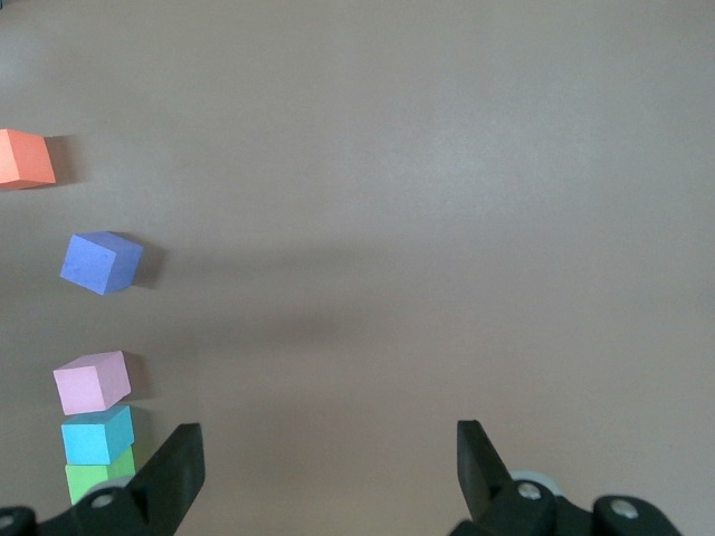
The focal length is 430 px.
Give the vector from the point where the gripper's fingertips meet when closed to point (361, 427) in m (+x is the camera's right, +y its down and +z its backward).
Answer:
(0.013, 0.162, -0.445)

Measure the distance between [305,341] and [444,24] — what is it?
0.443 metres

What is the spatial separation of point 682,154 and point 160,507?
0.643m

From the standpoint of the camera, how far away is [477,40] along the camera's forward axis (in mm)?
525

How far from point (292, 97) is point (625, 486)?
69.2cm

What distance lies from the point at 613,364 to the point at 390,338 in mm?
298

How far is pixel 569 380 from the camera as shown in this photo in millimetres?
578

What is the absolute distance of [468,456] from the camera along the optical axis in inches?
5.19

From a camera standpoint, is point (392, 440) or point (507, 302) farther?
point (392, 440)

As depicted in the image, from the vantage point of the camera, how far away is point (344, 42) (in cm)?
53.6

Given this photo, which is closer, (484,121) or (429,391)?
(484,121)

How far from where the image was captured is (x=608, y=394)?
0.577m

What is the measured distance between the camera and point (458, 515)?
24.30 inches

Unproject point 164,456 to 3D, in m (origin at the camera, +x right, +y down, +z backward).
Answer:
(-0.057, 0.054, -0.125)

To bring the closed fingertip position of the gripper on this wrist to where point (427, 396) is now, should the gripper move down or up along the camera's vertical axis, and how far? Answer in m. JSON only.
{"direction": "down", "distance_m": 0.116}

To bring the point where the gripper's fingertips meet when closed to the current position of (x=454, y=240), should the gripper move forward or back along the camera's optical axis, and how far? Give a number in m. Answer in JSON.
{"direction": "forward", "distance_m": 0.399}

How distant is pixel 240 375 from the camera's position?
0.610 meters

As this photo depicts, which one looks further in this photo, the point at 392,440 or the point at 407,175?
the point at 392,440

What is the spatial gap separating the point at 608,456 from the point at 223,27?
30.09 inches

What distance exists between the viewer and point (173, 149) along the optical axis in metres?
0.571

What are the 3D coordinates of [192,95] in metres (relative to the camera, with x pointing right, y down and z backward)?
(-0.218, -0.227, -0.559)

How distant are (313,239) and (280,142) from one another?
0.132 m

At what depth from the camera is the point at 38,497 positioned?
2.162ft

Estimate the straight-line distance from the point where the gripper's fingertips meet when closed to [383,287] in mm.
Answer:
418

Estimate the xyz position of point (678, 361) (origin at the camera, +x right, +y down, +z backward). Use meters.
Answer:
(0.419, 0.120, -0.563)
